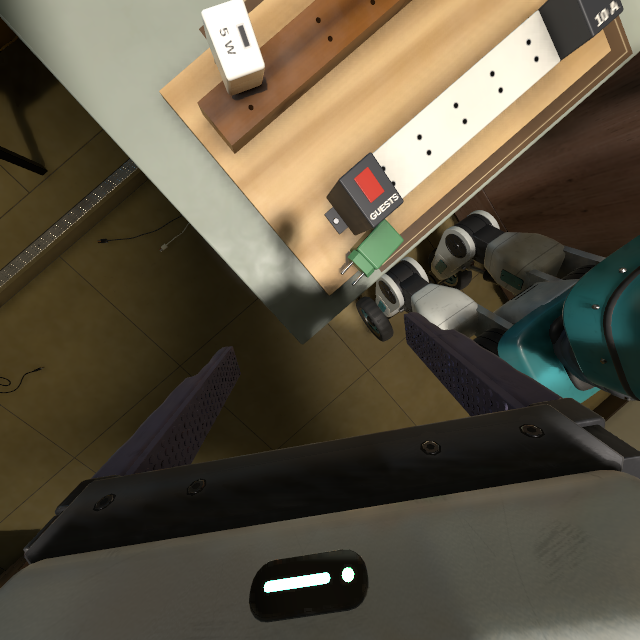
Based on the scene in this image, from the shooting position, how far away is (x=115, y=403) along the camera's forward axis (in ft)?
3.81

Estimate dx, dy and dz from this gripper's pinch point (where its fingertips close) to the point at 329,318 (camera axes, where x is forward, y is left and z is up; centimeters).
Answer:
(16.0, -1.3, 2.1)

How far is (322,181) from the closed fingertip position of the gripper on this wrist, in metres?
0.22

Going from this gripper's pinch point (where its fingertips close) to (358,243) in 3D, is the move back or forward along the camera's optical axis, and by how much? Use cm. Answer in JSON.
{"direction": "forward", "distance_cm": 11.5}

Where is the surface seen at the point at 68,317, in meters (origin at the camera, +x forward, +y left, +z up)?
(1.075, 0.987, 0.010)

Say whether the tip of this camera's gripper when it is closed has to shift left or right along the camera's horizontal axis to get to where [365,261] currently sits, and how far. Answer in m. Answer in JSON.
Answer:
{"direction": "right", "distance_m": 0.052}

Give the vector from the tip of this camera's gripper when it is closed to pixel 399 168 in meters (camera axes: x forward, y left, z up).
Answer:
(0.092, -0.087, 0.184)

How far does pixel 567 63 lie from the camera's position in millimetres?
345

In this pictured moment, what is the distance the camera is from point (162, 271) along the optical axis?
3.607 ft

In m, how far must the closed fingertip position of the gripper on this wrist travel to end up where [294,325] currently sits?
0.16

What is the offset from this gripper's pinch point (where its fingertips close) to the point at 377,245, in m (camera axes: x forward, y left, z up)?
(0.105, -0.066, 0.104)

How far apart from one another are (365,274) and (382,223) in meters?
0.06

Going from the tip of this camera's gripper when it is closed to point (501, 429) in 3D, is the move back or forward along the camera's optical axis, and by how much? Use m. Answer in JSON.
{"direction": "back", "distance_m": 0.140}

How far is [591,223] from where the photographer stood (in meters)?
0.75

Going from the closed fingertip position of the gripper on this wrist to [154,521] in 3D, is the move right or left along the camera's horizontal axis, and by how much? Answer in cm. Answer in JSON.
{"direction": "left", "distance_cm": 3.7}

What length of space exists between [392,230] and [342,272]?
74mm

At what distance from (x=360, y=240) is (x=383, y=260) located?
37mm

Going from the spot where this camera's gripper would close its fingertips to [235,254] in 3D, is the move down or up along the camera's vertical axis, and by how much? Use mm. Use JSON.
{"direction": "up", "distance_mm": 98}

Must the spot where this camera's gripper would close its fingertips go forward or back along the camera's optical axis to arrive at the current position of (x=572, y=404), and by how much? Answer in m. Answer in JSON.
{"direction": "back", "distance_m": 0.124}

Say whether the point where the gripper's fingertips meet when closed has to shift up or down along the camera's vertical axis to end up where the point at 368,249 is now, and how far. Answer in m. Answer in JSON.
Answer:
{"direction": "up", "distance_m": 0.099}
